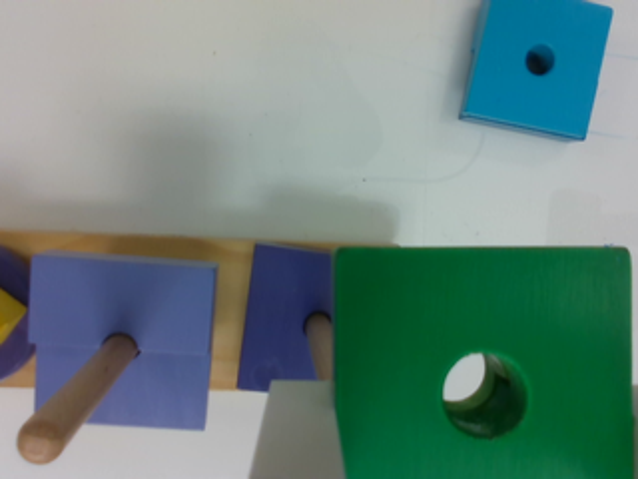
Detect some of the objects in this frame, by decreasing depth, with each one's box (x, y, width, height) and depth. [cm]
dark blue block: [461, 0, 151, 140]; 34.6 cm
wooden peg board: [0, 232, 255, 157]; 33.5 cm
purple square block: [237, 243, 96, 148]; 32.3 cm
dark blue block: [0, 247, 34, 134]; 31.4 cm
yellow block: [0, 289, 26, 56]; 29.9 cm
purple square block: [30, 251, 187, 178]; 26.3 cm

